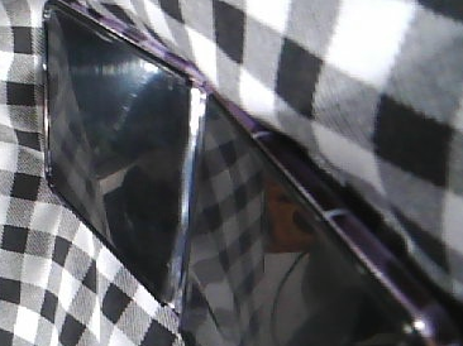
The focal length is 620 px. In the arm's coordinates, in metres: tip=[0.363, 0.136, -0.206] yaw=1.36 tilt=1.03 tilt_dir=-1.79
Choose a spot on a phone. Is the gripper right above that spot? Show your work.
Phone: at (134, 159)
Where the gripper would land: (256, 276)
Error right in the image ≈ -0.056 m
Error up in the image ≈ 0.007 m
Image right, in the arm's axes = (cos(yaw), sin(yaw)) = (cos(1.36), sin(1.36)) = (0.209, 0.978)
Image up, in the arm's axes = (-sin(yaw), cos(yaw)) = (-0.978, 0.209)
Move = error right × image right + error up × image up = -0.056 × (0.209, 0.978) + 0.007 × (-0.978, 0.209) = (-0.019, -0.053) m
Target = tip + move = (0.363, 0.136) + (-0.019, -0.053) = (0.344, 0.083) m
Length of the move = √((-0.019)² + (-0.053)²) = 0.056 m
Lined up (within 0.02 m)? 0.056 ≥ 0.02, so no
